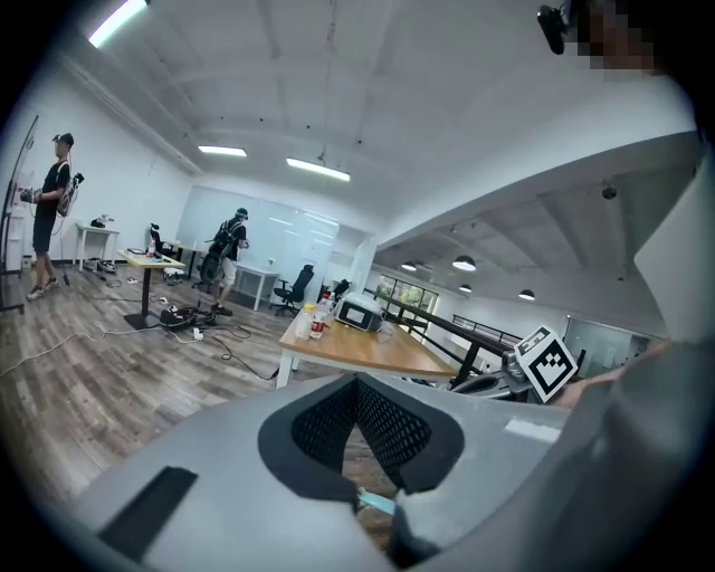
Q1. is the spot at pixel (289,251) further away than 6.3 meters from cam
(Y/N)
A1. N

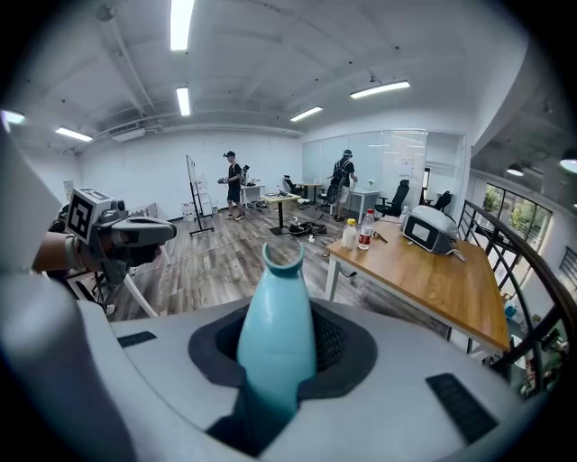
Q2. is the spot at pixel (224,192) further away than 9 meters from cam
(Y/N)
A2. N

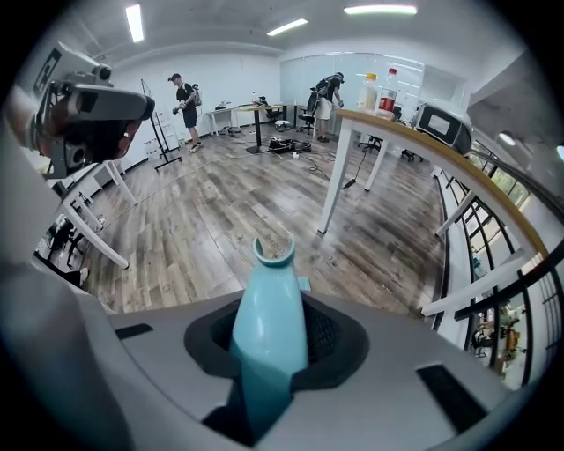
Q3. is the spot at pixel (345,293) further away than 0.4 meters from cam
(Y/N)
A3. Y

